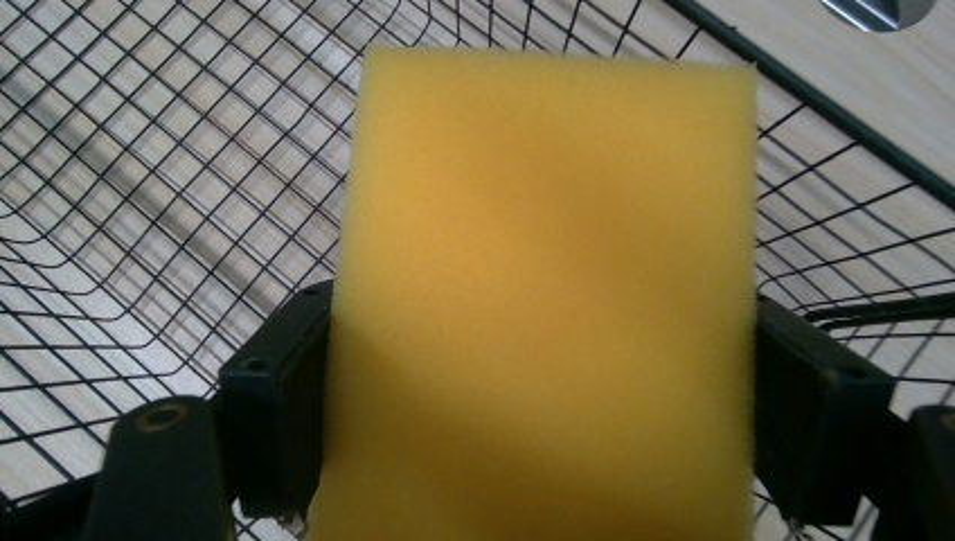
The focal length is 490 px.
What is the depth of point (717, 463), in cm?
7.3
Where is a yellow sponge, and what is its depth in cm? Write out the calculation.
Pixel: (546, 296)
Edge pixels: (336, 293), (752, 304)
Size in pixels = sqrt((752 - 336)^2 + (304 - 293)^2) = 416 px
Actual size: about 6.5 cm
Distance = focal length * actual size / size in pixels = 490 * 6.5 / 416 = 7.7 cm
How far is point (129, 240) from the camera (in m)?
0.163
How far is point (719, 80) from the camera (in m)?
0.076
